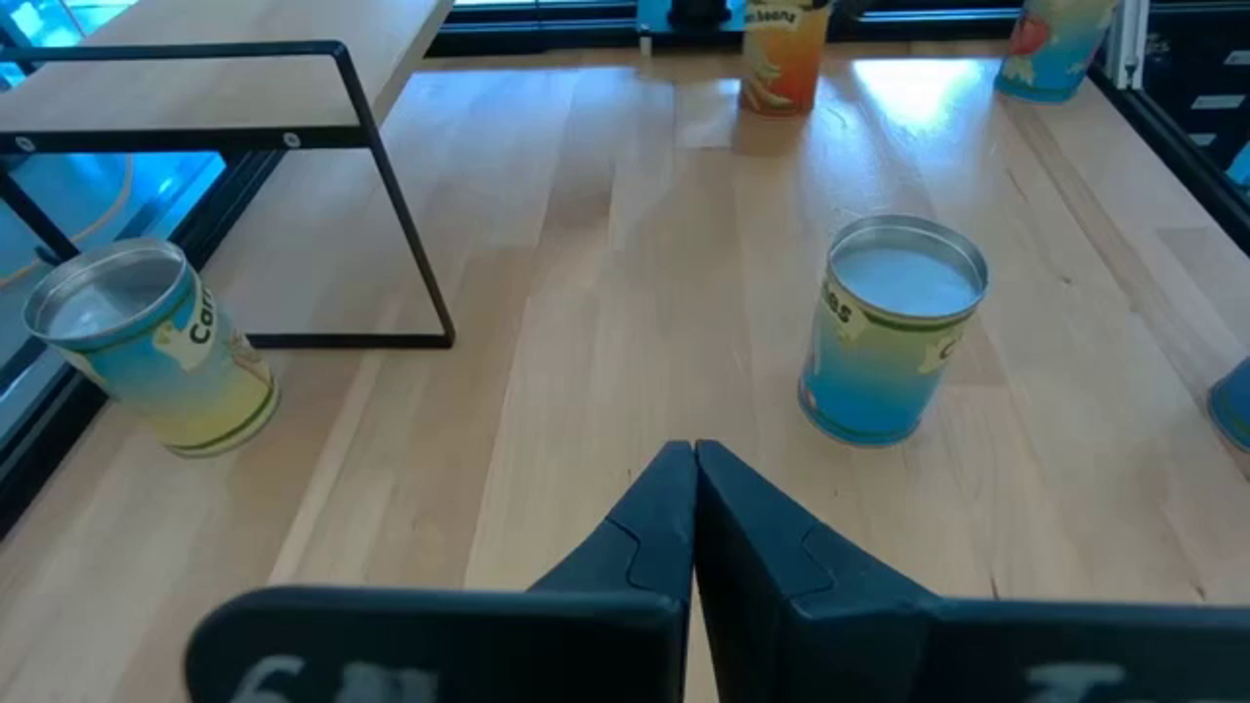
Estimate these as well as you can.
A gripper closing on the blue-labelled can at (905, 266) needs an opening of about 6.1 centimetres.
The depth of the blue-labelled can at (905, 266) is 28.2 centimetres.
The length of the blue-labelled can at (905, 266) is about 11.3 centimetres.
